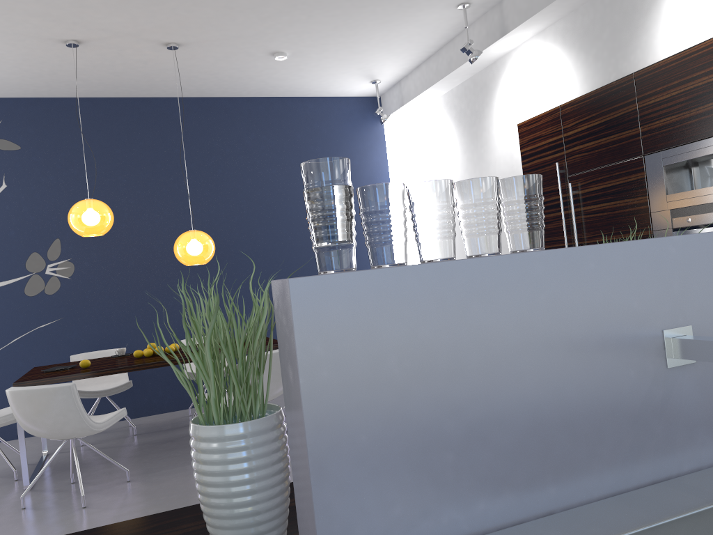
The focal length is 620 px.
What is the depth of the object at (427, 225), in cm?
93.1
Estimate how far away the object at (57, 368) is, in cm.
503.0
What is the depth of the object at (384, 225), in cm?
90.2
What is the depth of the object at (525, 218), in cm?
98.8
